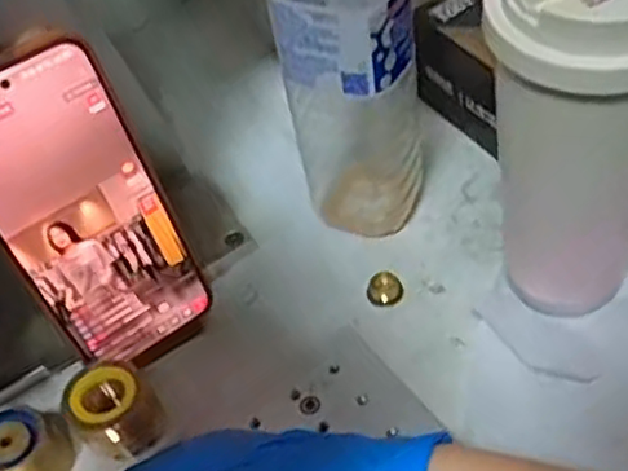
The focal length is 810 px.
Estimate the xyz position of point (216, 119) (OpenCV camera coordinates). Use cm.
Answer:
(-6.4, -7.6, 59.2)

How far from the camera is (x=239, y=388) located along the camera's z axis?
0.43m

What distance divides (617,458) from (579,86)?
0.590 ft

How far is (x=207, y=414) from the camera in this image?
41.8 cm

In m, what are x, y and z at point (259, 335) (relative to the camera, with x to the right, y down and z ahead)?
(-0.029, 0.057, 0.452)

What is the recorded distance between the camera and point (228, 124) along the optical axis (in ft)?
1.92

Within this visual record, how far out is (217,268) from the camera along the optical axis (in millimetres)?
494

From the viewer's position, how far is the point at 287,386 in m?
0.42

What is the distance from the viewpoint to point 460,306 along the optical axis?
0.44 meters

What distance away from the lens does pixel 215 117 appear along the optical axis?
0.59m

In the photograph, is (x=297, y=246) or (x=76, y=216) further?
(x=297, y=246)

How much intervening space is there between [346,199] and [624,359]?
193mm

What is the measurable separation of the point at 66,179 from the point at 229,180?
6.47 inches

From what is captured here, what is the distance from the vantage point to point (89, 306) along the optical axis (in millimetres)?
421

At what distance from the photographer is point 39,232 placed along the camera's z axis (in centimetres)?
39.3

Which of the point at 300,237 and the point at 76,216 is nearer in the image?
the point at 76,216

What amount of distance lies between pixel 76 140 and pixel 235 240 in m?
0.13

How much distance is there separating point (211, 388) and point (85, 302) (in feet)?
0.25

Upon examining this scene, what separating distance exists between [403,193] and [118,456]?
223mm

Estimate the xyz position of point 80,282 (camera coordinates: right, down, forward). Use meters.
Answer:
(-0.111, 0.025, 0.414)
